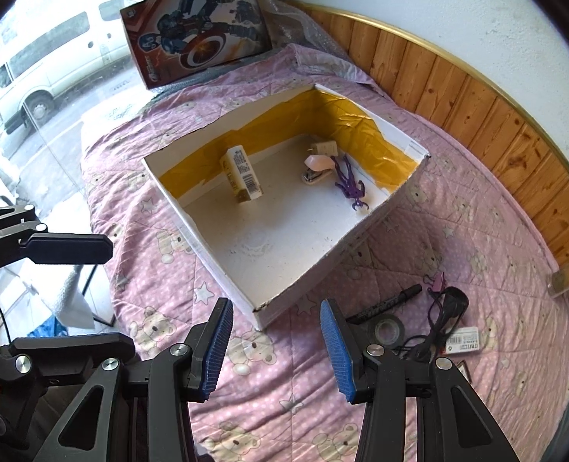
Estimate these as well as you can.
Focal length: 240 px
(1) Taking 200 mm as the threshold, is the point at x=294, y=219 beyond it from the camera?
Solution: Yes
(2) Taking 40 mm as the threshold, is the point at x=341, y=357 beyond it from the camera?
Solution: Yes
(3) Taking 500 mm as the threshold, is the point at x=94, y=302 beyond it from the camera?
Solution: Yes
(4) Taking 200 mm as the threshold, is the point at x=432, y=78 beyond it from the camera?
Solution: Yes
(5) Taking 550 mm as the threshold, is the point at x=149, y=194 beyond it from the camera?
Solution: No
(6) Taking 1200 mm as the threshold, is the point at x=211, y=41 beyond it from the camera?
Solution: No
